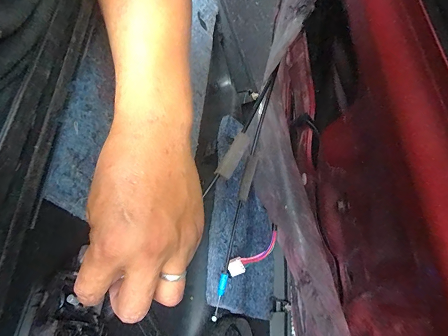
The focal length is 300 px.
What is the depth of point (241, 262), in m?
0.44
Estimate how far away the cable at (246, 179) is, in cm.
33.5
